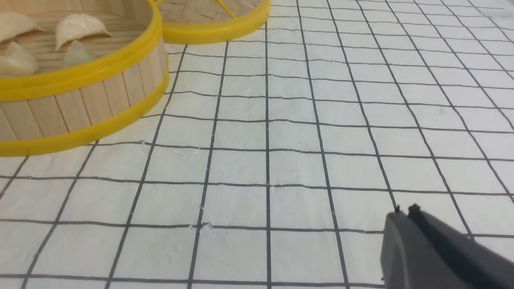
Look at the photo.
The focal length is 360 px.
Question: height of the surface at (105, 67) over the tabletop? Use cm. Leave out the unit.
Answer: 6.1

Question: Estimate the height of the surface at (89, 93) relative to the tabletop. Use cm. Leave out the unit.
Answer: 4.5

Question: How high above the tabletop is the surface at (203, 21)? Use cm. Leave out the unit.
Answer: 2.1

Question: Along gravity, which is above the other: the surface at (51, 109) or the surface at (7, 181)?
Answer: surface at (51, 109)

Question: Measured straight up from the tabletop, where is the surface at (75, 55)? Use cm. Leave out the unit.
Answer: 3.5

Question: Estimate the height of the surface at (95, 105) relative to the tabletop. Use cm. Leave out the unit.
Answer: 3.3

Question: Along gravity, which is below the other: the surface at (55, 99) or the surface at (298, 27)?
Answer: surface at (298, 27)

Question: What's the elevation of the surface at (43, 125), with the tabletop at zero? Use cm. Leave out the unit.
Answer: 2.6

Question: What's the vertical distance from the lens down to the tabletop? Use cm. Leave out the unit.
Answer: 21.2

